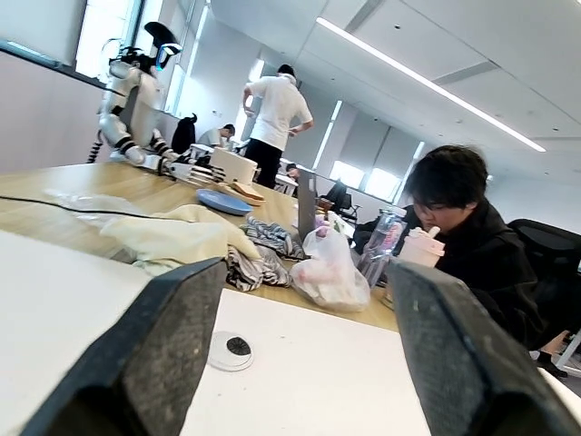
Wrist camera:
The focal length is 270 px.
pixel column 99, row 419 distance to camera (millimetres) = 49
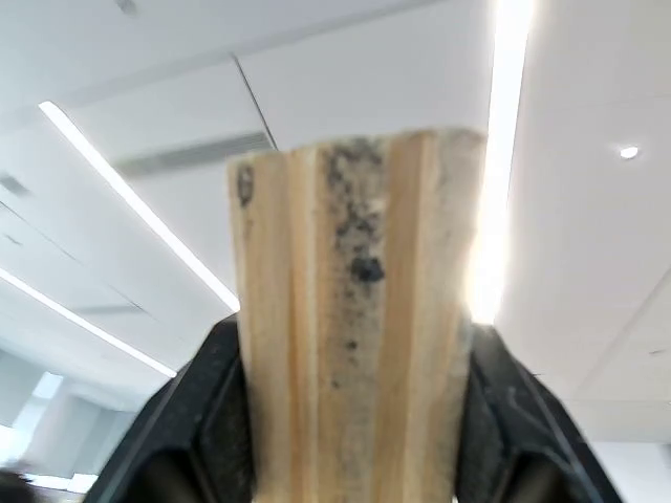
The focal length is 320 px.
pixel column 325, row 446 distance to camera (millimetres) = 65
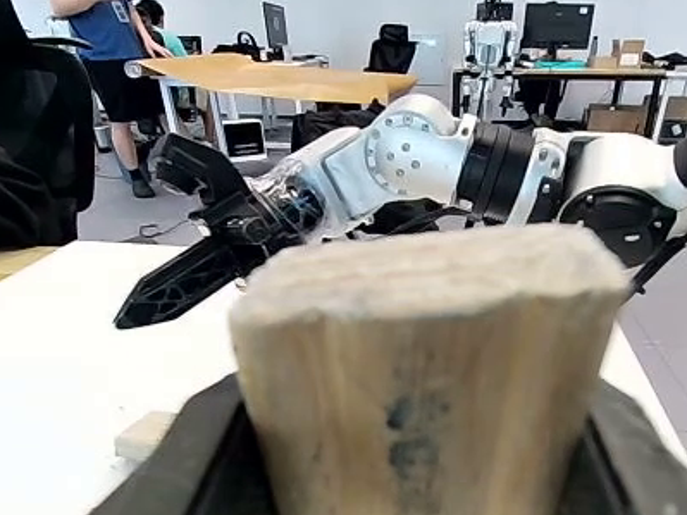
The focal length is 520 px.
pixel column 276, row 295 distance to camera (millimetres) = 64
